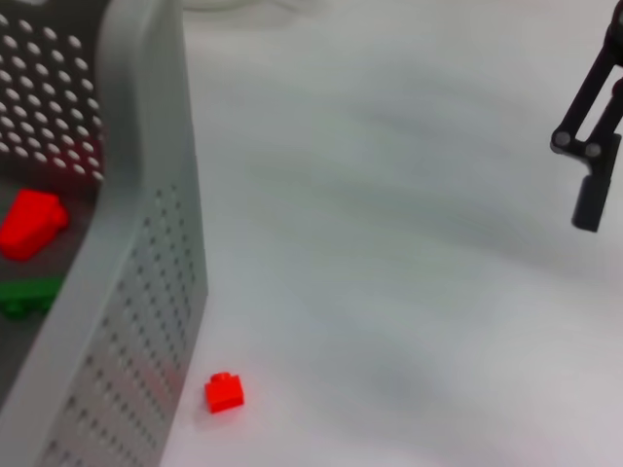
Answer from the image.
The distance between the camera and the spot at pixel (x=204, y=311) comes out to 294 millimetres.
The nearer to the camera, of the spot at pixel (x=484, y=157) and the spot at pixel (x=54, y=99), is the spot at pixel (x=54, y=99).
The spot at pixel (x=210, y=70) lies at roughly 381 millimetres from the camera.
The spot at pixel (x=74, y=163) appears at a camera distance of 284 millimetres.
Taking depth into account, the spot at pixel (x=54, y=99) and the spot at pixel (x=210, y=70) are 148 millimetres apart.
